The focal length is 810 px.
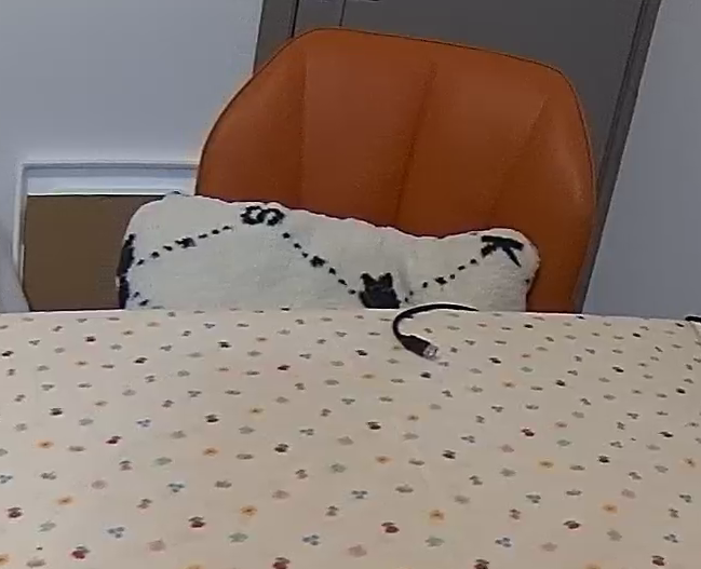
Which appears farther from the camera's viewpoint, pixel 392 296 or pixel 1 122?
pixel 1 122

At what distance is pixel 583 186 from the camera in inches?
35.30

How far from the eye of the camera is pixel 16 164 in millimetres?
1665

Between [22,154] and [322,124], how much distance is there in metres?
0.960

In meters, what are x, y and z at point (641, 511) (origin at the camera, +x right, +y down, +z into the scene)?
(0.148, 0.116, 0.382)

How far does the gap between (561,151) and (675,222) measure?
33.82 inches

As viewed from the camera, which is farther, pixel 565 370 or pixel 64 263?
pixel 64 263

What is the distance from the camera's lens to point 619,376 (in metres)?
0.530

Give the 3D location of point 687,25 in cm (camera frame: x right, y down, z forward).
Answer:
(71.9, -61.1, 163.8)

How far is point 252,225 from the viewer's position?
0.912 metres

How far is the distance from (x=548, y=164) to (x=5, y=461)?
2.340ft

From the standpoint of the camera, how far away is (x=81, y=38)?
1.593 m

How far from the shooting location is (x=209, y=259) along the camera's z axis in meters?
0.882

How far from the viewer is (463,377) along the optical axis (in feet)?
1.653

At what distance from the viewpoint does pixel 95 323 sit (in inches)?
20.83

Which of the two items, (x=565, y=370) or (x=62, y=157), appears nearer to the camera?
(x=565, y=370)

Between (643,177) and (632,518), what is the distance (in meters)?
1.558

